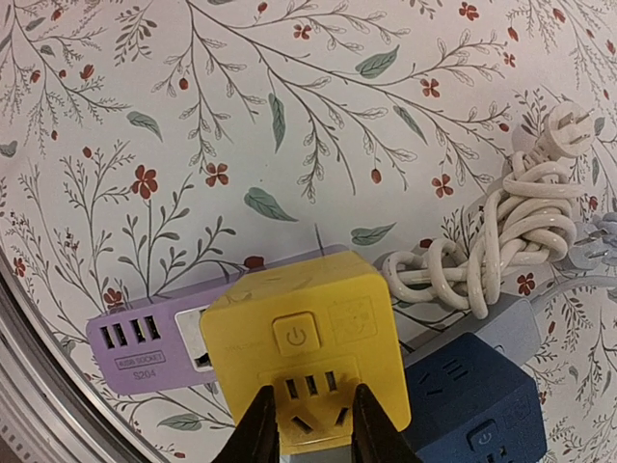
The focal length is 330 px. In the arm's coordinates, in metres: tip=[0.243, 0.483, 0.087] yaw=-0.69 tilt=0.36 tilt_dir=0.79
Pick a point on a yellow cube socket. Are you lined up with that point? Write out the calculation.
Yellow cube socket: at (307, 328)
Spot straight below the gripper: (313, 398)
Gap right in the image ~ -0.001 m
Gap up in the image ~ 0.025 m
Image right, in the arm's axes = (cos(yaw), sin(yaw)) = (cos(-0.69), sin(-0.69)) = (0.771, -0.637)
Image up, in the arm's axes = (-sin(yaw), cos(yaw)) = (0.637, 0.771)
Move = gap right * image right + gap up * image up = -0.001 * (0.771, -0.637) + 0.025 * (0.637, 0.771) = (0.015, 0.020) m
Target = tip + move = (0.243, 0.483) + (0.015, 0.020) = (0.258, 0.503) m
Length of the move = sqrt(0.015**2 + 0.020**2) = 0.025 m
Lined up (within 0.02 m)? 0.025 >= 0.02, so no
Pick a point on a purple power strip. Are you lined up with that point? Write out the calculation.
Purple power strip: at (142, 356)
Spot straight below the gripper: (313, 398)
Gap right in the image ~ -0.090 m
Gap up in the image ~ -0.017 m, after correcting for the viewing angle (in raw pixels, the point is above the landing spot)
Image right, in the arm's axes = (cos(yaw), sin(yaw)) = (cos(-0.69), sin(-0.69)) = (0.771, -0.637)
Image up, in the arm's axes = (-sin(yaw), cos(yaw)) = (0.637, 0.771)
Move = gap right * image right + gap up * image up = -0.090 * (0.771, -0.637) + (-0.017) * (0.637, 0.771) = (-0.080, 0.044) m
Target = tip + move = (0.243, 0.483) + (-0.080, 0.044) = (0.163, 0.527) m
Length of the move = sqrt((-0.080)**2 + 0.044**2) = 0.091 m
Lined up (within 0.02 m)? 0.091 >= 0.02, so no
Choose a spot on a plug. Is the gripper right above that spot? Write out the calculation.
Plug: at (569, 132)
Spot straight below the gripper: (313, 398)
Gap right in the image ~ 0.154 m
Gap up in the image ~ 0.102 m
Image right, in the arm's axes = (cos(yaw), sin(yaw)) = (cos(-0.69), sin(-0.69)) = (0.771, -0.637)
Image up, in the arm's axes = (-sin(yaw), cos(yaw)) = (0.637, 0.771)
Move = gap right * image right + gap up * image up = 0.154 * (0.771, -0.637) + 0.102 * (0.637, 0.771) = (0.184, -0.019) m
Target = tip + move = (0.243, 0.483) + (0.184, -0.019) = (0.427, 0.464) m
Length of the move = sqrt(0.184**2 + (-0.019)**2) = 0.185 m
Lined up (within 0.02 m)? 0.185 >= 0.02, so no
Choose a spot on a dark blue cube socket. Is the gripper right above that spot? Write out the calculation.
Dark blue cube socket: at (476, 414)
Spot straight below the gripper: (313, 398)
Gap right in the image ~ 0.063 m
Gap up in the image ~ -0.020 m
Image right, in the arm's axes = (cos(yaw), sin(yaw)) = (cos(-0.69), sin(-0.69)) = (0.771, -0.637)
Image up, in the arm's axes = (-sin(yaw), cos(yaw)) = (0.637, 0.771)
Move = gap right * image right + gap up * image up = 0.063 * (0.771, -0.637) + (-0.020) * (0.637, 0.771) = (0.036, -0.056) m
Target = tip + move = (0.243, 0.483) + (0.036, -0.056) = (0.279, 0.427) m
Length of the move = sqrt(0.036**2 + (-0.056)**2) = 0.067 m
Lined up (within 0.02 m)? 0.067 >= 0.02, so no
